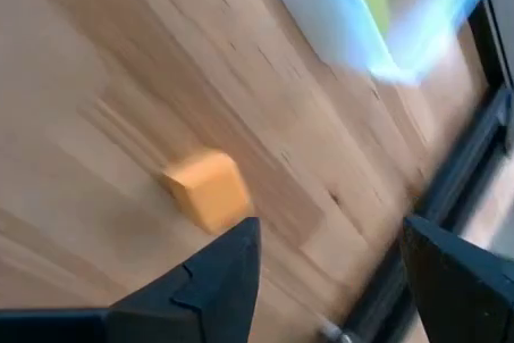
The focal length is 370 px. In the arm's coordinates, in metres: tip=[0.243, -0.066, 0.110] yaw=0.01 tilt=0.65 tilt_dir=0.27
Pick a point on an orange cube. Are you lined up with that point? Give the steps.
Orange cube: at (207, 190)
Where the gripper would land if it went straight down: (207, 172)
Gap right in the image: about -0.001 m
Gap up in the image: about -0.010 m
Image right, in the arm's axes = (cos(yaw), sin(yaw)) = (cos(0.01), sin(0.01)) = (1.000, 0.010)
Image up, in the arm's axes = (-sin(yaw), cos(yaw)) = (-0.010, 1.000)
Move = gap right * image right + gap up * image up = -0.001 * (1.000, 0.010) + (-0.010) * (-0.010, 1.000) = (-0.001, -0.010) m
Goal = tip + move = (0.243, -0.066) + (-0.001, -0.010) = (0.242, -0.076) m
Length of the move = sqrt((-0.001)^2 + (-0.010)^2) = 0.010 m
Lined up (within 0.02 m)? 0.010 < 0.02, so yes
